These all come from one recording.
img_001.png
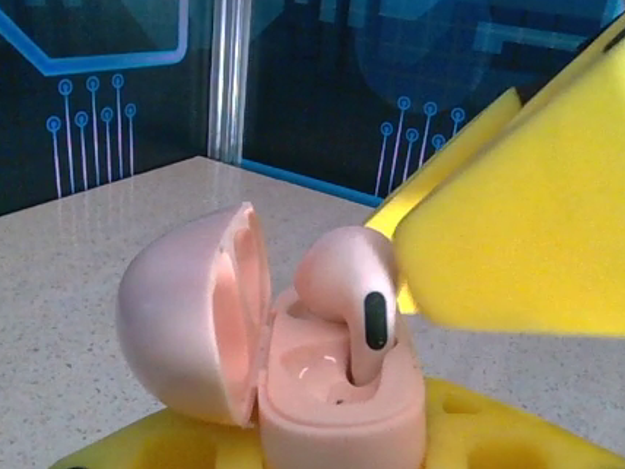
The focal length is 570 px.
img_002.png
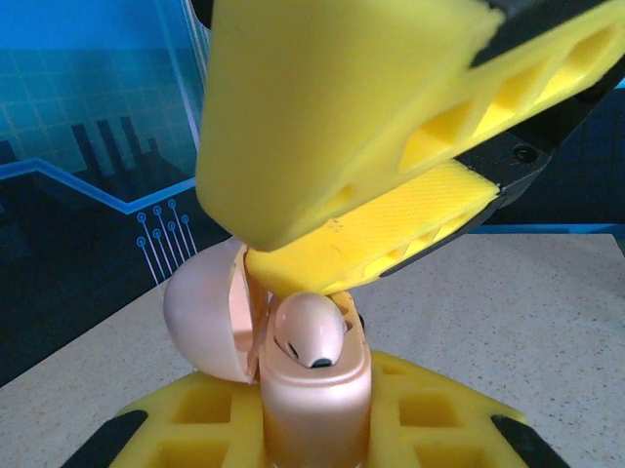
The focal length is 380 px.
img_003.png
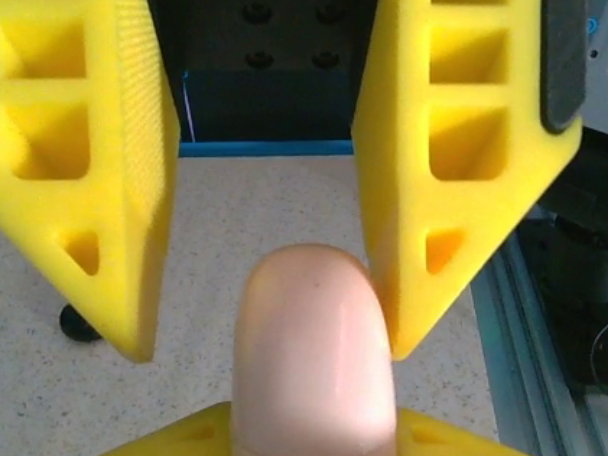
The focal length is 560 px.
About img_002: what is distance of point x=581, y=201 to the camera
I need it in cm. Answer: 60.0 centimetres
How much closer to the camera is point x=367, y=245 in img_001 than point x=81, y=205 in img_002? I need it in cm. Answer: 49.8 centimetres
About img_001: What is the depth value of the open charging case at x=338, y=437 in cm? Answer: 6.0 centimetres
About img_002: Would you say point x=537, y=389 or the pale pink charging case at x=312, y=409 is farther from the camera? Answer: Point x=537, y=389
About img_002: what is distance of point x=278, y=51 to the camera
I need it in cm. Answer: 4.2 centimetres
